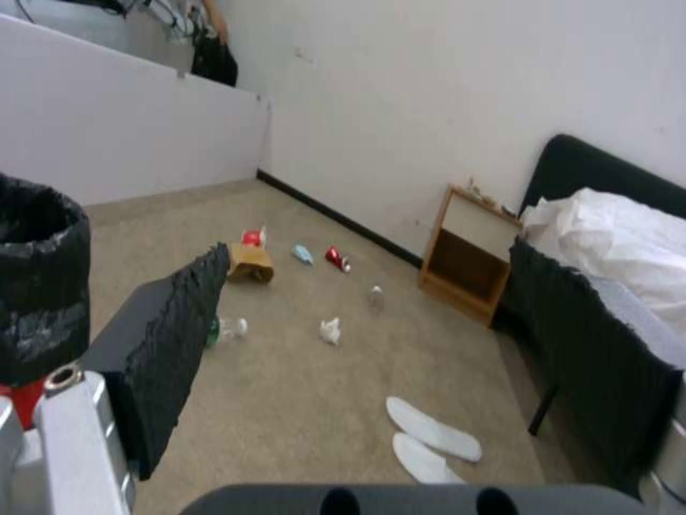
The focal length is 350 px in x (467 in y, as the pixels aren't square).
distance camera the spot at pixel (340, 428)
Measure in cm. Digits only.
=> 85
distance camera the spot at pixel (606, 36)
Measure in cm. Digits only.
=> 175
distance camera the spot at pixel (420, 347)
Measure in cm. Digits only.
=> 136
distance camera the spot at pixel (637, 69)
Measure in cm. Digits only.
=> 174
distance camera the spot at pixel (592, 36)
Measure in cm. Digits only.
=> 176
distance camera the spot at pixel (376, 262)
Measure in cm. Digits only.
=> 195
